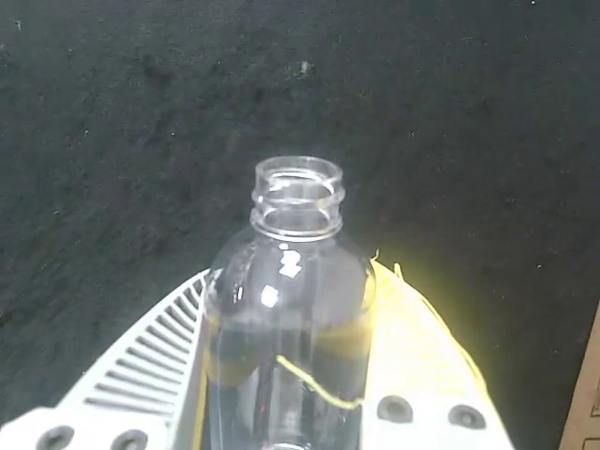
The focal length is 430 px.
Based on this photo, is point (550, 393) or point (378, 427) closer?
point (378, 427)

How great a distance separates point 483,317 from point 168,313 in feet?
0.475

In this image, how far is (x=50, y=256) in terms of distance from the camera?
0.632 ft

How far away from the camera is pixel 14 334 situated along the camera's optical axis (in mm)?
177

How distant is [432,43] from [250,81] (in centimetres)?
12.1

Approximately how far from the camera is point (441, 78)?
0.258 m

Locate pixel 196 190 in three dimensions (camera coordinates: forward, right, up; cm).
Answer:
(21.2, -4.6, 1.4)

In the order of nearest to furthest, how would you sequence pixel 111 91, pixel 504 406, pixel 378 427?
pixel 378 427, pixel 504 406, pixel 111 91

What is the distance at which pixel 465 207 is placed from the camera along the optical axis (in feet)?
0.708

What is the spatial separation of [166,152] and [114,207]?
3.9cm

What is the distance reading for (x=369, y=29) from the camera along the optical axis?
0.274m

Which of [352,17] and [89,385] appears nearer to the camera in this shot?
[89,385]

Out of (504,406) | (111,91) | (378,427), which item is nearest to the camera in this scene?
(378,427)

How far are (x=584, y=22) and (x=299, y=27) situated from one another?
0.201 metres

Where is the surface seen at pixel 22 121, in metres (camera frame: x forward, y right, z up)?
(0.226, -0.141, 0.052)

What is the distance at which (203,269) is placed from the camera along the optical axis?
0.193 meters

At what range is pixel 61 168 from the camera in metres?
0.214

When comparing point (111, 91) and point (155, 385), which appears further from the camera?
point (111, 91)

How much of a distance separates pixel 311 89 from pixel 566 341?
0.179 m

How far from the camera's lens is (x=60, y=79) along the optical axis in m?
0.241

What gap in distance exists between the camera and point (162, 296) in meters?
0.187

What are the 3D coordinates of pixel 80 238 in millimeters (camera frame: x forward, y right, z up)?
(197, -96, -9)

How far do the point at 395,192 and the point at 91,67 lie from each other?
0.185 metres
